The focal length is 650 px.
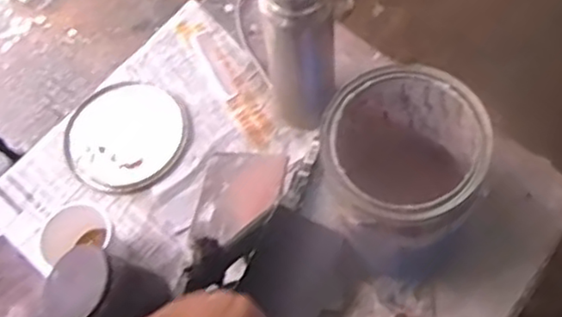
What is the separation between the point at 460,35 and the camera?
1.756 meters

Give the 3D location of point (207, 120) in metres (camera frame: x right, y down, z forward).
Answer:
(-0.094, -0.052, 0.886)

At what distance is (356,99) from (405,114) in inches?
3.57

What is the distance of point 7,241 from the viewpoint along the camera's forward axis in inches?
34.09

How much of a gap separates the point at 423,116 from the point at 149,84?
388 millimetres

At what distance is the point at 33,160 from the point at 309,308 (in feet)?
1.370

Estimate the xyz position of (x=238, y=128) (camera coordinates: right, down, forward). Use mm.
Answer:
(-53, -40, 875)

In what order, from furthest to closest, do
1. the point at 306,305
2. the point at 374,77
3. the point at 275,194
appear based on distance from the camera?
the point at 275,194
the point at 306,305
the point at 374,77

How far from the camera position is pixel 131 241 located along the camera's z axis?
0.838 meters

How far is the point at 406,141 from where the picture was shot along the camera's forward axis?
79.8cm

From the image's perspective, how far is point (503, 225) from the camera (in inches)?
30.66

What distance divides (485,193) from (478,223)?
1.53 inches

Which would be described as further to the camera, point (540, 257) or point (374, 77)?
point (540, 257)

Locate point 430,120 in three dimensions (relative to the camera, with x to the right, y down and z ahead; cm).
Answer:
(17.6, -4.5, 74.5)

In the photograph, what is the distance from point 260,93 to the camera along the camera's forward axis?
0.888 m

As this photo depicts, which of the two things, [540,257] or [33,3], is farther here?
[33,3]

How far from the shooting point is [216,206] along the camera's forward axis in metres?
0.832

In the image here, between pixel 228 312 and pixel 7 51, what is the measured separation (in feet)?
5.022

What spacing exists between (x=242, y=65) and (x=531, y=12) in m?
1.166

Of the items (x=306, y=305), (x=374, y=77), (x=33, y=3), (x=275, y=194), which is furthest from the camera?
(x=33, y=3)

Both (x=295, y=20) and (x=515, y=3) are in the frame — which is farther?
(x=515, y=3)

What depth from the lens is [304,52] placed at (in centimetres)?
71.3

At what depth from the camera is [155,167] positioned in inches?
34.13
